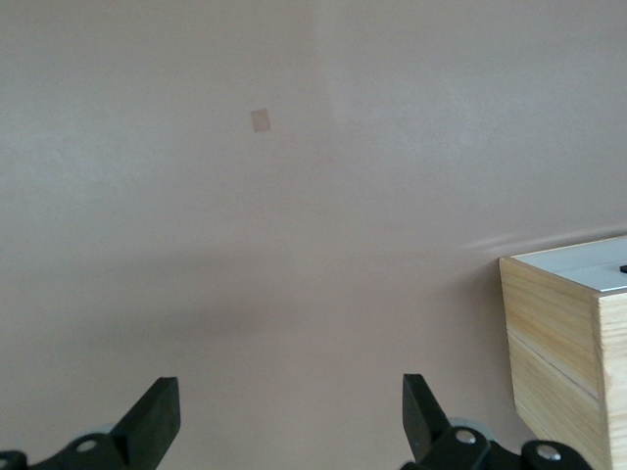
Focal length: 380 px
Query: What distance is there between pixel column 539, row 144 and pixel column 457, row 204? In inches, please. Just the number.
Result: 5.6
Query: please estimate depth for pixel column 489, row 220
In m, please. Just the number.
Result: 0.559
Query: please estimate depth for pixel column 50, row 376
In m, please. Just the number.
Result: 0.597
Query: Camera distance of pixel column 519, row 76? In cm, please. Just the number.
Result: 52.6
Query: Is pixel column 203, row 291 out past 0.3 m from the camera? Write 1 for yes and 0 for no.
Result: 1
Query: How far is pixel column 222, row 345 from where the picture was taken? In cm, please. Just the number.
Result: 58.8
